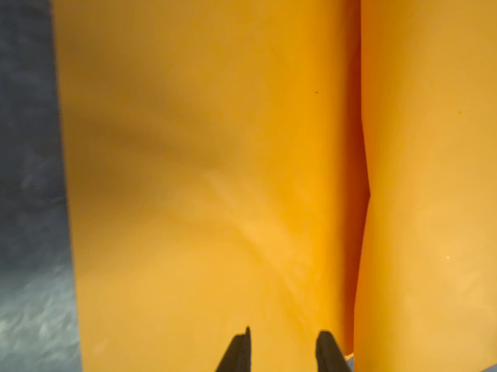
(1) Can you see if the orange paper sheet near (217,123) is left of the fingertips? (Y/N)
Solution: Y
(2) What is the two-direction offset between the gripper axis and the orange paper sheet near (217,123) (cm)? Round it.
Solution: left by 3 cm, up by 5 cm
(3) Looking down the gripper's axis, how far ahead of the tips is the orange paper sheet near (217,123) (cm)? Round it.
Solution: 8 cm
